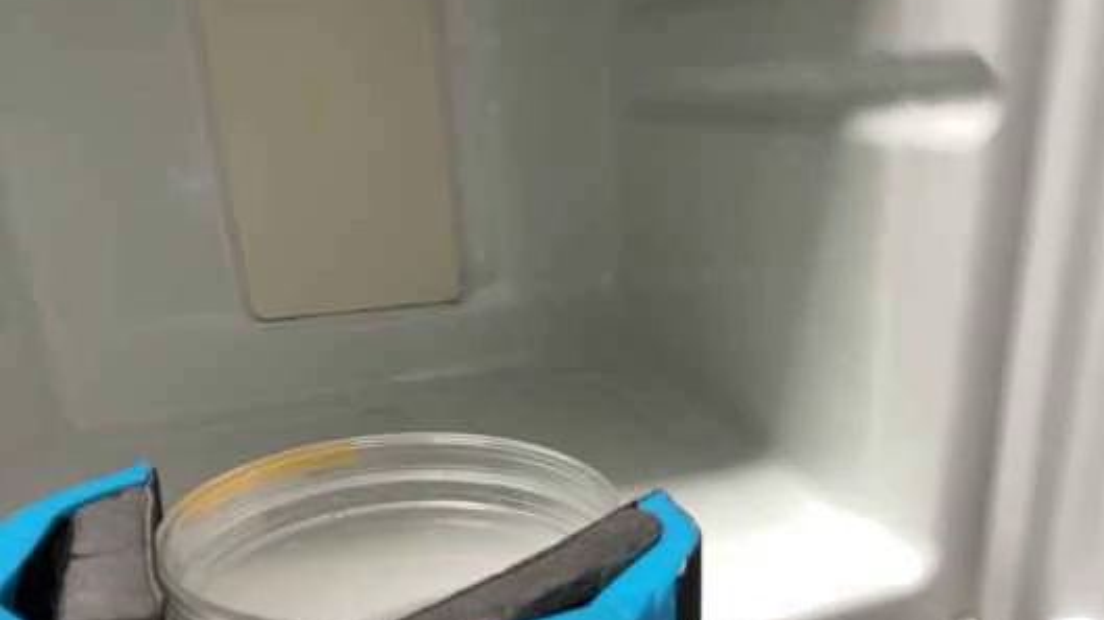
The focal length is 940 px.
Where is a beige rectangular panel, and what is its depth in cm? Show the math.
Location: (337, 122)
Endpoints: (212, 128), (447, 104)
Apparent size = √((447 - 212)² + (128 - 104)²) = 236 px
Physical size ≈ 11.0 cm
Distance = focal length × physical size / apparent size = 940 × 11.0 / 236 = 43.8 cm
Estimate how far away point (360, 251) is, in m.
0.486
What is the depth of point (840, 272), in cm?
34.2
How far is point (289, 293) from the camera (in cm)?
47.9
